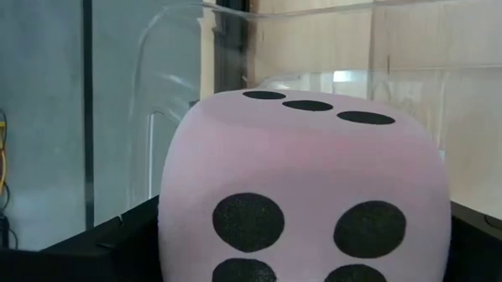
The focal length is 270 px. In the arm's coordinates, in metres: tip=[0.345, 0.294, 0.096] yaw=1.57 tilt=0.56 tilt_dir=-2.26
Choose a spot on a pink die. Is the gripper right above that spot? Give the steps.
Pink die: at (305, 208)
Where the gripper would land: (295, 195)
Error right in the picture ≈ 0.019 m
Error up in the picture ≈ 0.006 m (measured in the arm's xy plane; from this camera angle, the point appears below the landing spot)
Picture right, in the arm's axes = (cos(yaw), sin(yaw)) = (cos(1.57), sin(1.57)) = (0.001, 1.000)
Picture up, in the arm's axes = (-sin(yaw), cos(yaw)) = (-1.000, 0.001)
Move = error right × picture right + error up × picture up = 0.019 × (0.001, 1.000) + 0.006 × (-1.000, 0.001) = (-0.006, 0.019) m
New position = tip + move = (0.345, 0.294) + (-0.006, 0.019) = (0.339, 0.313) m
Distance to move = √((-0.006)² + 0.019²) = 0.01992 m
Lined up (within 0.02 m)? 0.01992 < 0.02, so yes
